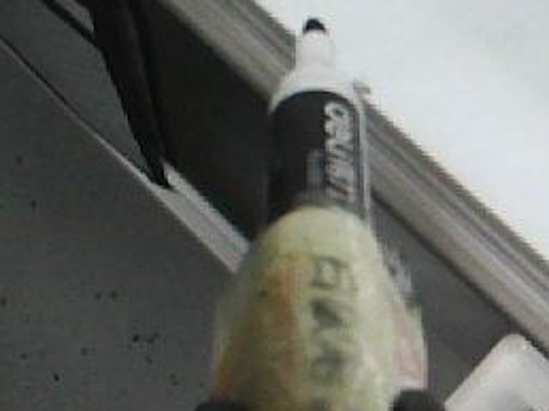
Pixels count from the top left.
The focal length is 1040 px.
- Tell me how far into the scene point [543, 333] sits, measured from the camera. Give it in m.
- 0.270 meters from the camera.
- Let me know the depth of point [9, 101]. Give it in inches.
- 50.5 inches or so.
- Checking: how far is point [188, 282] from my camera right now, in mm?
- 1175 millimeters or so.
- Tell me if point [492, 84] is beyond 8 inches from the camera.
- yes
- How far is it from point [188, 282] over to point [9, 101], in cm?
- Around 32.8 centimeters.
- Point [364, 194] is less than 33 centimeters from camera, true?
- yes
